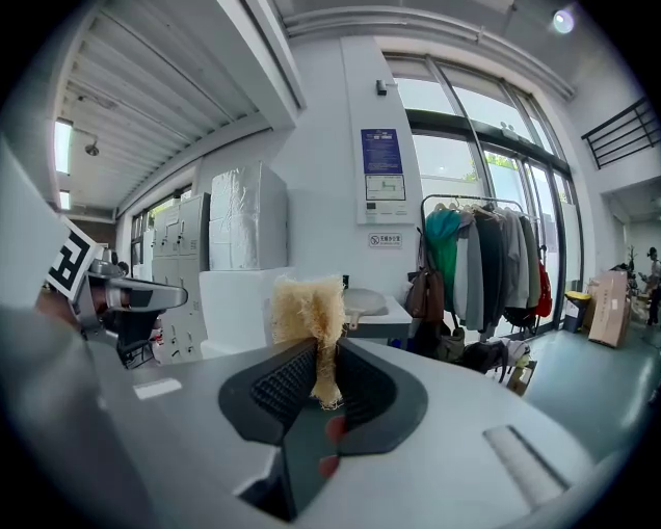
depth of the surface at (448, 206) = 0.960 m.
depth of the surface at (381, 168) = 1.085 m.
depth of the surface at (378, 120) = 1.066 m.
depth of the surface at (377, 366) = 0.067 m.
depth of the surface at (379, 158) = 1.084 m.
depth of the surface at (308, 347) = 0.093 m.
